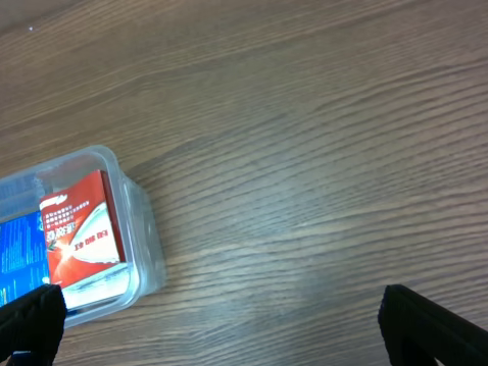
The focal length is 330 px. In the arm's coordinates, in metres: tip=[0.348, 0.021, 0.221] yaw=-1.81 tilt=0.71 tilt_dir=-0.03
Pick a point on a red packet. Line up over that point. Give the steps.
Red packet: at (79, 212)
Spot straight below the gripper: (260, 280)
Offset right in the picture ~ -0.153 m
Offset up in the picture ~ 0.057 m
Picture right, in the arm's axes = (cos(yaw), sin(yaw)) = (cos(-1.81), sin(-1.81)) = (-0.237, -0.972)
Picture up, in the arm's axes = (-sin(yaw), cos(yaw)) = (0.972, -0.237)
Move = offset right * picture right + offset up * picture up = -0.153 * (-0.237, -0.972) + 0.057 * (0.972, -0.237) = (0.092, 0.135) m
Target = tip + move = (0.348, 0.021) + (0.092, 0.135) = (0.440, 0.156) m
Distance to move = sqrt(0.092**2 + 0.135**2) = 0.163 m
Lined up before the move (within 0.02 m)? 0.163 >= 0.02, so no
